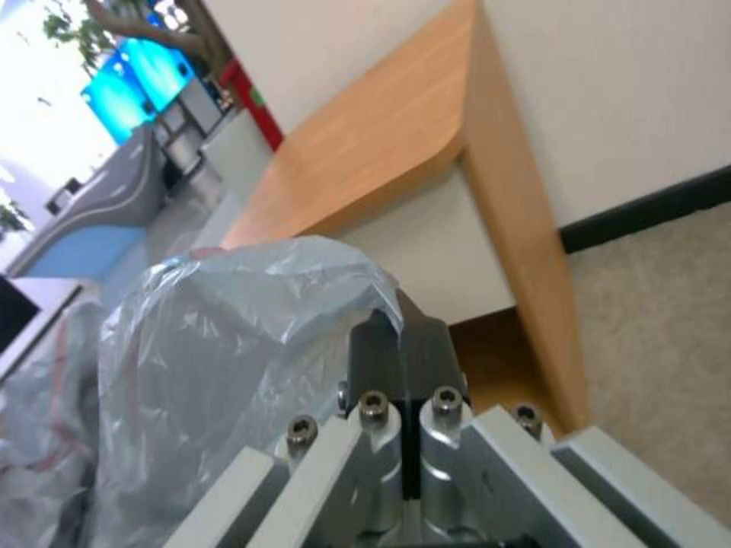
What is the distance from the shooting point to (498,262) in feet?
1.178

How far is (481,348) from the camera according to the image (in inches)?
26.06

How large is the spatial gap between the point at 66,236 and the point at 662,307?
5473mm

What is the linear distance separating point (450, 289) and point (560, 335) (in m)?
0.191

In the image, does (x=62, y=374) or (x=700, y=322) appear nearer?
(x=700, y=322)

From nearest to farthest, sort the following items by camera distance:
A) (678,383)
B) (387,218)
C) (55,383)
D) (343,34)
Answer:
1. (387,218)
2. (678,383)
3. (343,34)
4. (55,383)

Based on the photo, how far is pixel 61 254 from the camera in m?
4.321

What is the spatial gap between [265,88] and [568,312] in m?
0.617

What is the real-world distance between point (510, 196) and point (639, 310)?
380 mm

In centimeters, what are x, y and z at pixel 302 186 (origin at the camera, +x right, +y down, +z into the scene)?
(-8.3, -8.8, 48.3)

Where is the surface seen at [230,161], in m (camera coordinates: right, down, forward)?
(-0.404, -0.256, 1.104)

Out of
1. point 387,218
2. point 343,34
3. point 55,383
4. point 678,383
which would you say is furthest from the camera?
point 55,383

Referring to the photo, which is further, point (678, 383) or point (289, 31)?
point (289, 31)

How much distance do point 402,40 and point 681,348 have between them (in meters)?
0.552

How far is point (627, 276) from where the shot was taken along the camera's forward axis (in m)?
0.653

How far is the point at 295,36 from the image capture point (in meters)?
0.650

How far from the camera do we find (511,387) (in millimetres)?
590

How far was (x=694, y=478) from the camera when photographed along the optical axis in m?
0.461

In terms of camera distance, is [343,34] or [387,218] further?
[343,34]

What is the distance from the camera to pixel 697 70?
0.537 m

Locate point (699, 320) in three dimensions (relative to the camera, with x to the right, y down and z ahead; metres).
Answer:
(0.497, 0.049, 0.554)

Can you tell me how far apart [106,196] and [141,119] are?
39.80 inches

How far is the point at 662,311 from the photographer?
590mm
